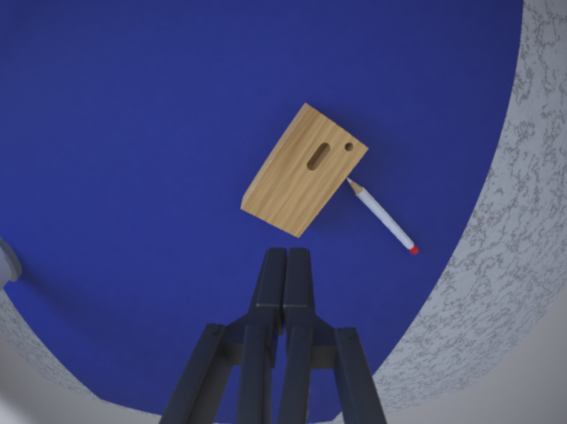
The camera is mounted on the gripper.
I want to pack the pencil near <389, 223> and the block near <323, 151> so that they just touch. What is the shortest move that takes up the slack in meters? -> 0.010
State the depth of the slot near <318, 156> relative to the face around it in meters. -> 0.014
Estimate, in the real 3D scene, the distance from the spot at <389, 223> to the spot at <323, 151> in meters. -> 0.111
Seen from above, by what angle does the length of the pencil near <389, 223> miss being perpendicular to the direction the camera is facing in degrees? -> 43
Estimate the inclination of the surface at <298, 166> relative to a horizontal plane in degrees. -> 0
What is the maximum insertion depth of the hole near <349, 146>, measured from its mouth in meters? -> 0.012
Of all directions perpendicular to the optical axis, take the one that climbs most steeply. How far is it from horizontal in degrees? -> 29
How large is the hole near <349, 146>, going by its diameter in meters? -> 0.008
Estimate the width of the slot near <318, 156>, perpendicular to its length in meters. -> 0.010
